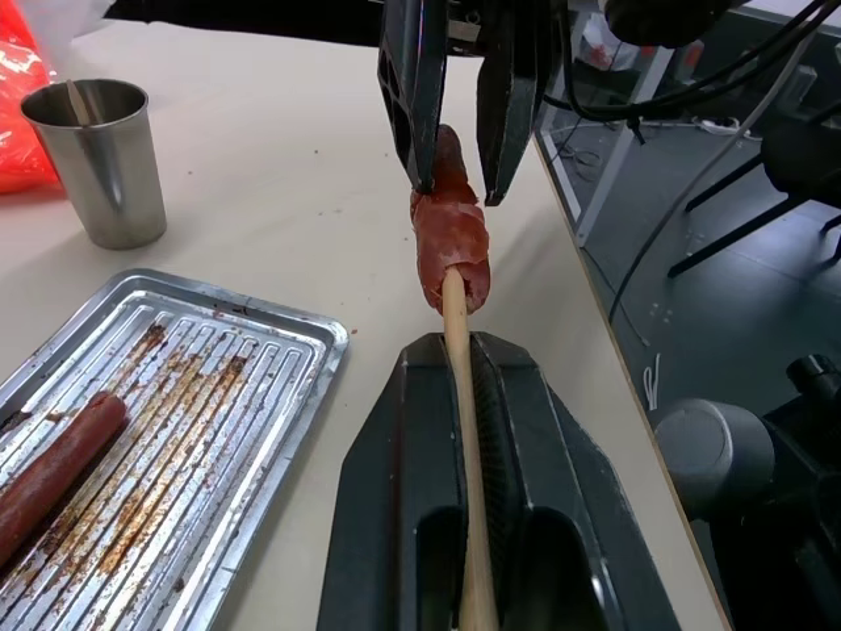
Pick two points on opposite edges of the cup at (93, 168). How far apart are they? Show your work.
Actual size ≈ 9.8 cm
Edges: (81, 81), (105, 247)
Size in the image = sqrt((105 - 81)^2 + (247 - 81)^2) = 168 px
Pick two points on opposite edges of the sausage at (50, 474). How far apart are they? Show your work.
Actual size ≈ 1.7 cm
Edges: (34, 460), (67, 489)
Size in the image = sqrt((67 - 34)^2 + (489 - 460)^2) = 44 px
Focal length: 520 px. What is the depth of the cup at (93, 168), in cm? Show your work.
Depth = focal length * actual size / size in the image = 520 * 9.8 / 168 = 30.3 cm
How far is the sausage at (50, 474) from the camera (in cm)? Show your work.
Depth = focal length * actual size / size in the image = 520 * 1.7 / 44 = 20.1 cm
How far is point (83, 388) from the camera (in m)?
0.24
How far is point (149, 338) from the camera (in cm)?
27.1
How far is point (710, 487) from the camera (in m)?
0.37
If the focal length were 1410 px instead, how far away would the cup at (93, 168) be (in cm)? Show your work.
Depth = focal length * actual size / size in the image = 1410 * 9.8 / 168 = 82.3 cm
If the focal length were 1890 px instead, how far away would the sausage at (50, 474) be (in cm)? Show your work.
Depth = focal length * actual size / size in the image = 1890 * 1.7 / 44 = 73.0 cm
